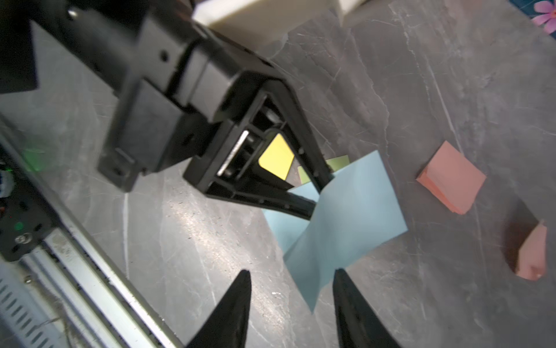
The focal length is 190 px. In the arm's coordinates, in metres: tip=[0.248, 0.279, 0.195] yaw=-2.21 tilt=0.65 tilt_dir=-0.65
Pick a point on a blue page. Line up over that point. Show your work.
Blue page: pixel (358, 218)
Spot straight below the gripper: (286, 233)
Error right in the picture ≈ 0.043 m
Error up in the picture ≈ 0.027 m
Picture right, in the arm's axes = (cos(yaw), sin(yaw)) = (cos(-2.21), sin(-2.21)) = (-0.597, -0.803)
Picture up, in the arm's axes = (-sin(yaw), cos(yaw)) = (0.803, -0.597)
Move = error right × picture right + error up × picture up = 0.043 × (-0.597, -0.803) + 0.027 × (0.803, -0.597) = (-0.004, -0.051) m
Target = tip + move = (0.248, 0.279) + (-0.004, -0.051) = (0.244, 0.228) m
Distance to move = √((-0.004)² + (-0.051)²) = 0.051 m
Already lined up (within 0.02 m)? 0.051 ≥ 0.02, so no
